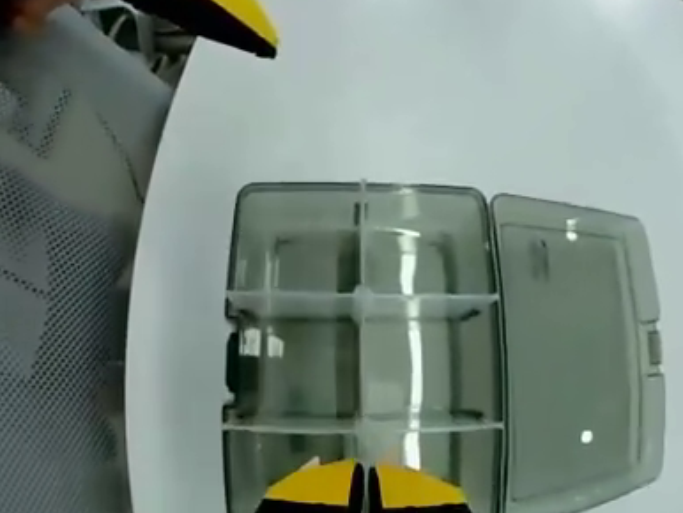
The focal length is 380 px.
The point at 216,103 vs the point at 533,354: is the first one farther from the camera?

Yep.

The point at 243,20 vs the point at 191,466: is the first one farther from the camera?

Nope.

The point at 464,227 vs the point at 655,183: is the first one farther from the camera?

Nope.

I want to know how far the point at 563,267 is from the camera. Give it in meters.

0.173 meters.

